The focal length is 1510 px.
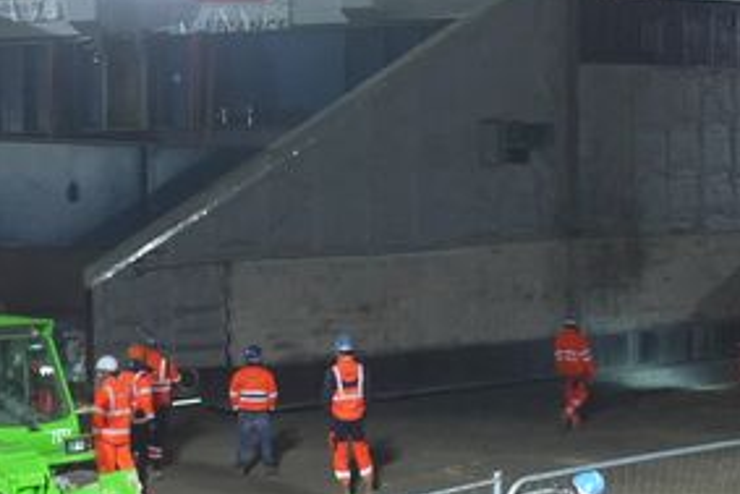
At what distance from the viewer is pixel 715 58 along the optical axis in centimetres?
2688

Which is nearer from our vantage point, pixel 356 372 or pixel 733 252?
pixel 356 372

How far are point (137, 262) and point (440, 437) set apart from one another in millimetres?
4604

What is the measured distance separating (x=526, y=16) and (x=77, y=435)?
47.6ft

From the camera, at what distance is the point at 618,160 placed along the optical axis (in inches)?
1010

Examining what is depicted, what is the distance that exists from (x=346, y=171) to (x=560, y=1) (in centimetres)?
515

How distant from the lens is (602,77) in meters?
25.3

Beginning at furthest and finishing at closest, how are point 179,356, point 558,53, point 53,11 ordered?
point 53,11
point 558,53
point 179,356

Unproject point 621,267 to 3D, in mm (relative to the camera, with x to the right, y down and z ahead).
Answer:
(4304, 357, 25625)

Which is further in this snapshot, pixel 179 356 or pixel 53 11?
pixel 53 11

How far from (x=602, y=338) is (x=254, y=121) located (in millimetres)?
7762

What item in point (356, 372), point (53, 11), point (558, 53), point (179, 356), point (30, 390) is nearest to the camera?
point (30, 390)

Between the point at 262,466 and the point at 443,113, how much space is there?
8222mm

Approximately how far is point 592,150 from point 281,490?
11.2 meters

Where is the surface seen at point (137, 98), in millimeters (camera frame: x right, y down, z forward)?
(-4446, -2856, 29393)

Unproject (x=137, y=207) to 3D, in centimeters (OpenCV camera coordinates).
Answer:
(-383, -64, 2526)

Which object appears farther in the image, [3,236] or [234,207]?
[3,236]

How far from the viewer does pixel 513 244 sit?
2434 centimetres

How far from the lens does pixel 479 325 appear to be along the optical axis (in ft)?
78.3

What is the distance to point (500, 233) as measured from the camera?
2420cm

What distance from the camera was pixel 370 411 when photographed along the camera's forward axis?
70.7 feet

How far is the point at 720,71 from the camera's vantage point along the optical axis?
88.4ft

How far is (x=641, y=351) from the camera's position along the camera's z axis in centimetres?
2611
